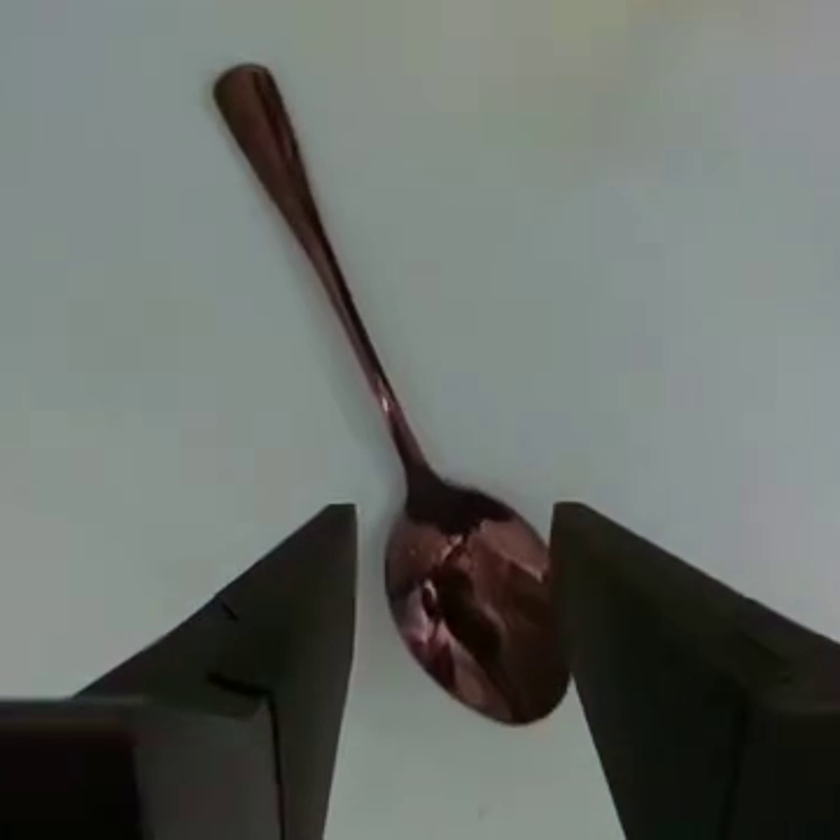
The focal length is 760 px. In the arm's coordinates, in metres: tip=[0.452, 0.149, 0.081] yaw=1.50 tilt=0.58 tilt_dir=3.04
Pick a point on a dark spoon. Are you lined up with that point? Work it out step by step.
Dark spoon: pixel (467, 556)
Spot straight below the gripper: (435, 564)
Error right in the picture ≈ 0.008 m
Error up in the picture ≈ 0.002 m
Picture right, in the arm's axes = (cos(yaw), sin(yaw)) = (cos(1.50), sin(1.50)) = (0.071, 0.997)
Picture up, in the arm's axes = (-sin(yaw), cos(yaw)) = (-0.997, 0.071)
Move = error right × picture right + error up × picture up = 0.008 × (0.071, 0.997) + 0.002 × (-0.997, 0.071) = (-0.001, 0.008) m
New position = tip + move = (0.452, 0.149) + (-0.001, 0.008) = (0.451, 0.157) m
Length of the move = √((-0.001)² + 0.008²) = 0.008 m
Lined up (within 0.02 m)? 0.008 < 0.02, so yes
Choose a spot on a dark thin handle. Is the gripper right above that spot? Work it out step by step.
Dark thin handle: pixel (250, 103)
Spot straight below the gripper: (435, 564)
Error right in the picture ≈ -0.047 m
Error up in the picture ≈ 0.116 m
Picture right, in the arm's axes = (cos(yaw), sin(yaw)) = (cos(1.50), sin(1.50)) = (0.071, 0.997)
Picture up, in the arm's axes = (-sin(yaw), cos(yaw)) = (-0.997, 0.071)
Move = error right × picture right + error up × picture up = -0.047 × (0.071, 0.997) + 0.116 × (-0.997, 0.071) = (-0.119, -0.039) m
New position = tip + move = (0.452, 0.149) + (-0.119, -0.039) = (0.333, 0.110) m
Length of the move = √((-0.119)² + (-0.039)²) = 0.125 m
Lined up (within 0.02 m)? 0.125 ≥ 0.02, so no
